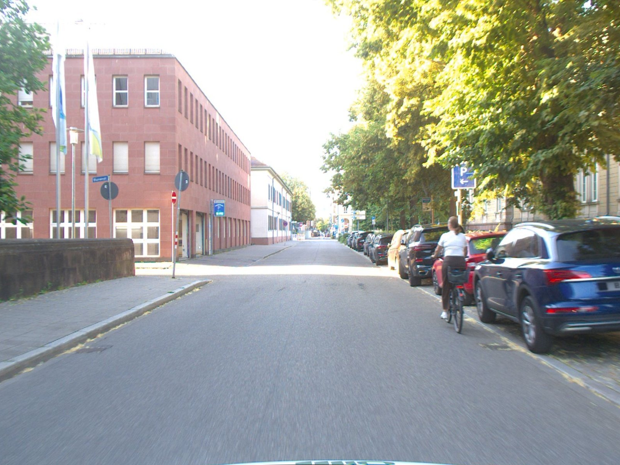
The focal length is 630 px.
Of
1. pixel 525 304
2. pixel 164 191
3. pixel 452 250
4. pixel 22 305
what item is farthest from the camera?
pixel 164 191

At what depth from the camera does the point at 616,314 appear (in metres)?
7.37

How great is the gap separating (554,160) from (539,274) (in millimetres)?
9879

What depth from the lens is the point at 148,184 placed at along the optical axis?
29.7 meters

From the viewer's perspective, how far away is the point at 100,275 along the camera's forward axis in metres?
17.6

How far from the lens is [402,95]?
95.0 feet

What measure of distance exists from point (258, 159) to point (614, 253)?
65306 mm

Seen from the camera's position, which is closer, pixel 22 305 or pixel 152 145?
pixel 22 305

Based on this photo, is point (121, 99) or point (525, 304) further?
point (121, 99)

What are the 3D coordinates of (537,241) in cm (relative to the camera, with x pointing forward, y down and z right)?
(842, 12, 307)

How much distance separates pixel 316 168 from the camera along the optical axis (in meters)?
49.1

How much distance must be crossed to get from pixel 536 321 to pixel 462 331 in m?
1.72

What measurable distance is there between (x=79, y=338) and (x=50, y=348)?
0.84m

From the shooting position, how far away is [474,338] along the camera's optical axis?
9.46 metres

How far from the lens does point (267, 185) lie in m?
70.7

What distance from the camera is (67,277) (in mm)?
15317

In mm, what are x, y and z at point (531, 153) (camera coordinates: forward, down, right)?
(19098, -2309, 6781)

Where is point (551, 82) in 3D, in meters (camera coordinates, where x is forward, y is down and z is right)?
(16.56, -3.79, 6.40)

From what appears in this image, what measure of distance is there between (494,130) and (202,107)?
2280cm

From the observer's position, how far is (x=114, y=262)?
18.8m

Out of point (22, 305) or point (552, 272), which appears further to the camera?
point (22, 305)

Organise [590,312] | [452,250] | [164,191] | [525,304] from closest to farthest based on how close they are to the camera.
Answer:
[590,312] < [525,304] < [452,250] < [164,191]

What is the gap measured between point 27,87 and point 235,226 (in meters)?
40.6
